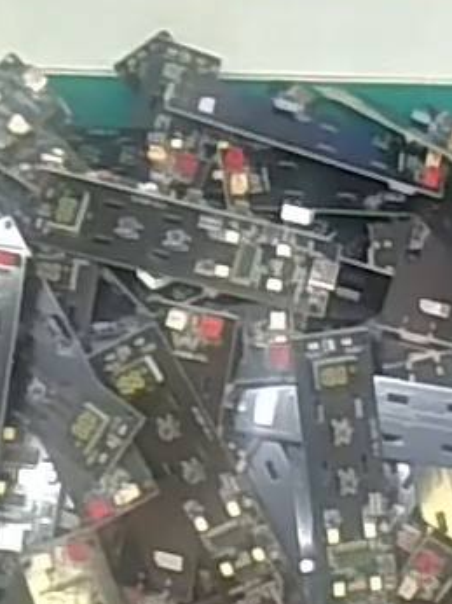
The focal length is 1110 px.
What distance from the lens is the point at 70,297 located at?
334mm

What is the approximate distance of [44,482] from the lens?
32.4 centimetres

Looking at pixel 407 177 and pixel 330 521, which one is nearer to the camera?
pixel 330 521

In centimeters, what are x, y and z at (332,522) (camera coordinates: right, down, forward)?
(3.1, 6.5, 32.2)

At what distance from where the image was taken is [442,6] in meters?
0.425

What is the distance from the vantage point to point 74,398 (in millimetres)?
320

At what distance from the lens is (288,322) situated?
0.324 meters

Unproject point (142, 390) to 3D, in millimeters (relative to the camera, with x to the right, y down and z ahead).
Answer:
(-24, 25, 318)

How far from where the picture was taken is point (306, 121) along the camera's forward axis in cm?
36.7

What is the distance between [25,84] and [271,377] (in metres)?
0.141

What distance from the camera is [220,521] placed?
1.064 feet

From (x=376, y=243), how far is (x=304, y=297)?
54 mm

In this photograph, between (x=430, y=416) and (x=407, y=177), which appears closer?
(x=430, y=416)

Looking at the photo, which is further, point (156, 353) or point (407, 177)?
point (407, 177)

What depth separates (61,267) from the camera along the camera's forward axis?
13.08 inches

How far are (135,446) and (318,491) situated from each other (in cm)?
5.5

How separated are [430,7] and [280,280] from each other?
15.6 centimetres

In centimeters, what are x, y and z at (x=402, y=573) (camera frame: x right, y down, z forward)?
(5.3, 8.1, 32.5)

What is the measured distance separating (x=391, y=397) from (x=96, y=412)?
0.087 meters

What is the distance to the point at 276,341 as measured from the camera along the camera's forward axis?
325mm

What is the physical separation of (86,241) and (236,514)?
92 millimetres
